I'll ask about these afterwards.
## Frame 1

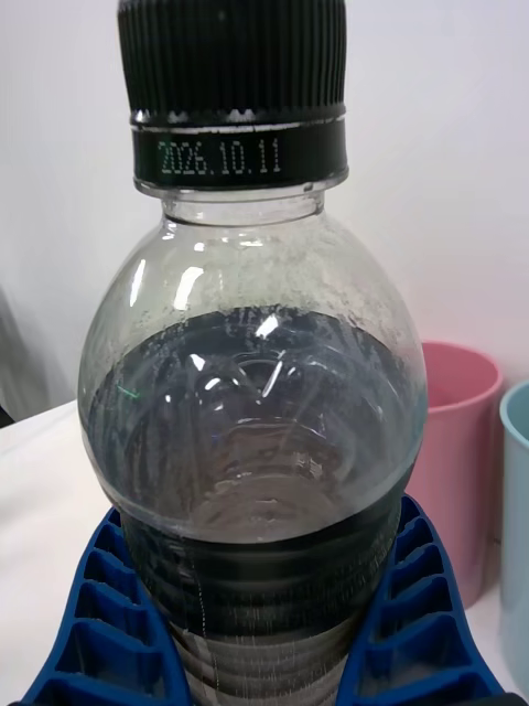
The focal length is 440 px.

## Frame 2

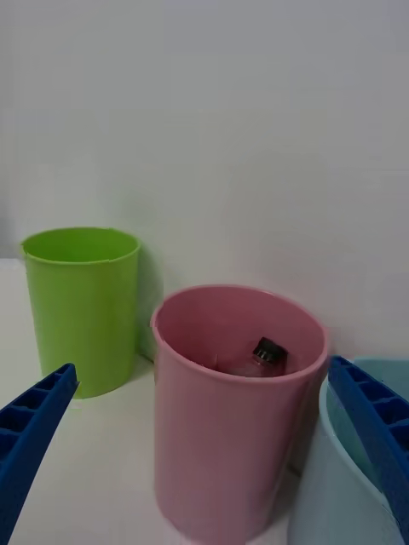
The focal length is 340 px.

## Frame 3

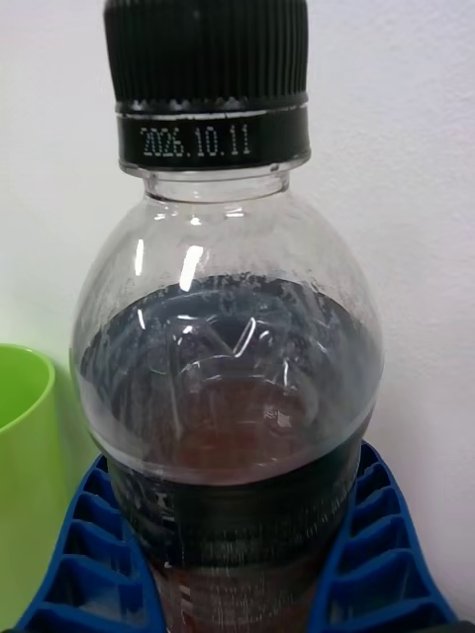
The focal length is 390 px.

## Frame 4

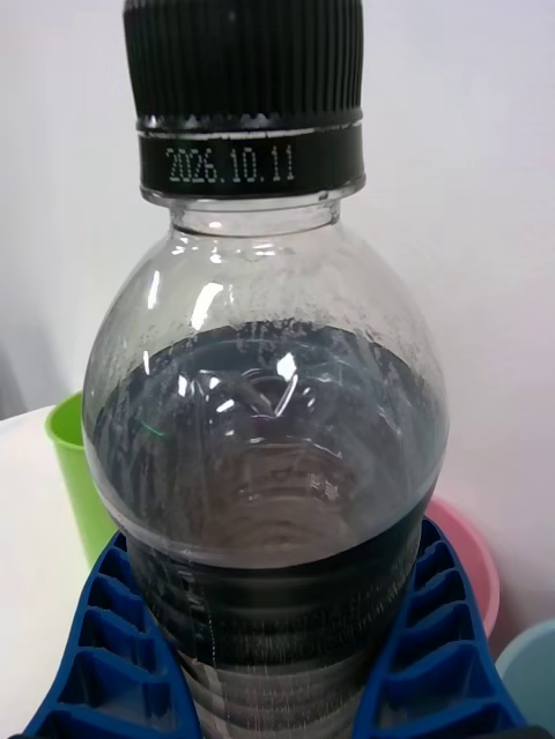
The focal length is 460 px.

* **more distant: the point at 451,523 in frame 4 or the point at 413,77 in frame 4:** The point at 451,523 in frame 4
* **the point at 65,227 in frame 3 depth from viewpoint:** 29.1 cm
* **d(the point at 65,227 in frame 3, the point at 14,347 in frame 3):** 15.8 cm
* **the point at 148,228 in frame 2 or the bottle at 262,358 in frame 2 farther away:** The point at 148,228 in frame 2
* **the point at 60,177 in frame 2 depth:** 65.9 cm
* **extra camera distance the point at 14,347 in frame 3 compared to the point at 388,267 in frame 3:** 19.9 cm
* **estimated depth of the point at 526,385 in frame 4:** 25.5 cm
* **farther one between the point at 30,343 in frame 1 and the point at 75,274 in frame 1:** The point at 30,343 in frame 1
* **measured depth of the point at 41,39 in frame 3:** 24.0 cm
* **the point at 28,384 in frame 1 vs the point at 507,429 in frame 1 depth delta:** 168.1 cm
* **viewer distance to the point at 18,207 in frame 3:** 31.6 cm
